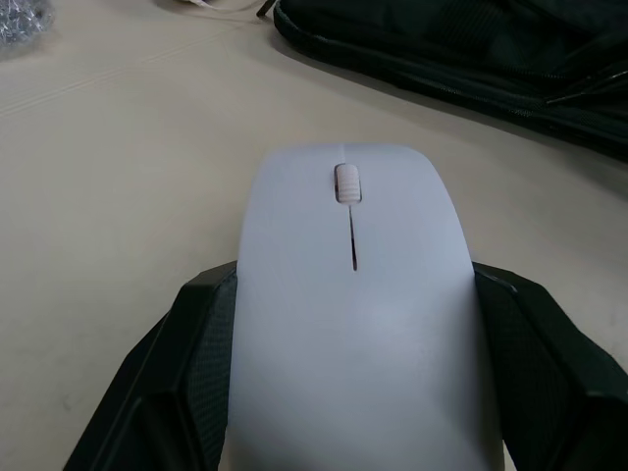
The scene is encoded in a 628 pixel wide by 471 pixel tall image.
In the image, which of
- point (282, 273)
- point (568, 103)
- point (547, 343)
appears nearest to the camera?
point (547, 343)

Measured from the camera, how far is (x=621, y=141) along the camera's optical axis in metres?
0.21

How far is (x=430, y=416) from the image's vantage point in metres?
0.07

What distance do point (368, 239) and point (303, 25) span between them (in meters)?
0.21

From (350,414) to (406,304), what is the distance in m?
0.03

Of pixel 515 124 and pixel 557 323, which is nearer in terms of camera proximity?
pixel 557 323

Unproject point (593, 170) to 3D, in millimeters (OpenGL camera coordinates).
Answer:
(153, 35, -208)

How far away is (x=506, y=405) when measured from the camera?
72mm

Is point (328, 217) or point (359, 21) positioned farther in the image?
point (359, 21)

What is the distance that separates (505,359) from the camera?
7.3cm

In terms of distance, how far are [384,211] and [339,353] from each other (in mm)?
39

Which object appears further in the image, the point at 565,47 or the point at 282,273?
the point at 565,47

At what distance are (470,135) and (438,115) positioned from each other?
0.03 m

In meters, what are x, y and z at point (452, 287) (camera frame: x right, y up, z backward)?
(0.031, -0.012, -0.085)

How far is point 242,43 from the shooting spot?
288 millimetres

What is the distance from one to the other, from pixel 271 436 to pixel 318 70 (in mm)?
244

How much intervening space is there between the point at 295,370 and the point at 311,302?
15 mm

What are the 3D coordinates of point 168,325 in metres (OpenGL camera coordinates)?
(-0.026, -0.016, -0.069)

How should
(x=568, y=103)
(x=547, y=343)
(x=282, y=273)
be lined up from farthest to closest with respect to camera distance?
(x=568, y=103) > (x=282, y=273) > (x=547, y=343)

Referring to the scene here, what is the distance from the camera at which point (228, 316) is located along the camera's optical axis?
0.08 metres

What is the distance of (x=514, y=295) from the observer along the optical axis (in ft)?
0.24

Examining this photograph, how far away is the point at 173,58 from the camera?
0.27 metres

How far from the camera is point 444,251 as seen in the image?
0.298 feet
